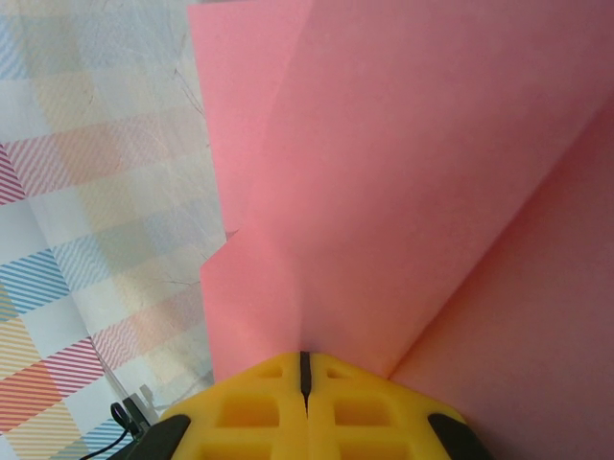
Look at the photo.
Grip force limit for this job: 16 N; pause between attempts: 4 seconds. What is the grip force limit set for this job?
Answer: The grip force limit for this job is 16 N.
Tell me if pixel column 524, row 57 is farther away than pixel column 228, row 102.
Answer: no
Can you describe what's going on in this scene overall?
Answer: A yellow gripper with black parts reaches in from the bottom edge towards folded pink material that looks like paper. The pink material covers much of the view, and a multicoloured checked surface shows on the left. A thin black wire is visible near the bottom left corner.
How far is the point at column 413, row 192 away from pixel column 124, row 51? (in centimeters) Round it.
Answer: 10
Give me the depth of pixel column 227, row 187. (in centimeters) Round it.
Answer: 9
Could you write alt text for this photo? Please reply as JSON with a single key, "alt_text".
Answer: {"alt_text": "Yellow gripper fingers over folded pink material on a colourful checked surface"}
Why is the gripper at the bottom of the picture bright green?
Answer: It isn't green; the gripper fingers are yellow with black parts.
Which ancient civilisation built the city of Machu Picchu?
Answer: The Inca
